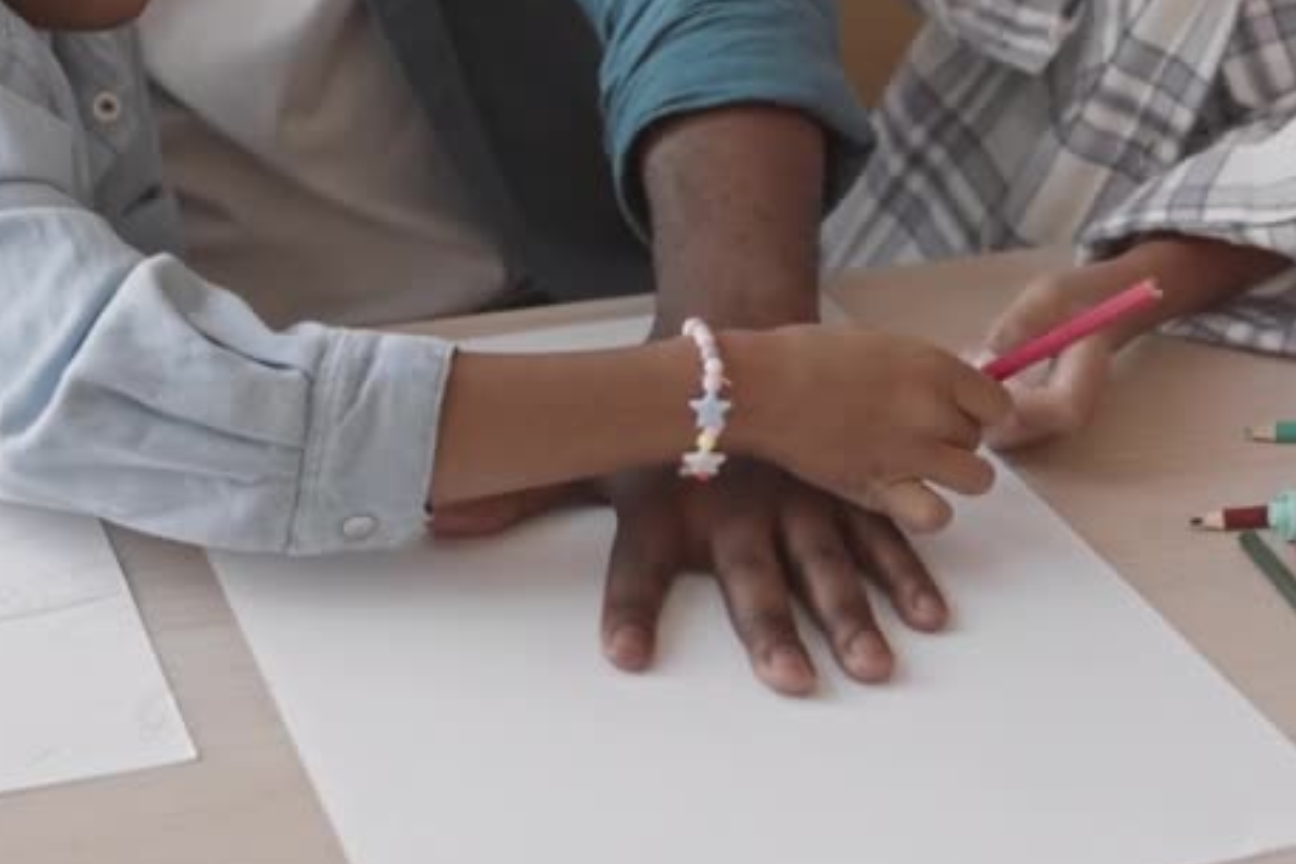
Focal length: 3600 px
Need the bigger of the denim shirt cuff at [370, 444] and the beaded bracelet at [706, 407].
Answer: the denim shirt cuff
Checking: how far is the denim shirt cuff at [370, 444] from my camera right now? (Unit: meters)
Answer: 1.46 m
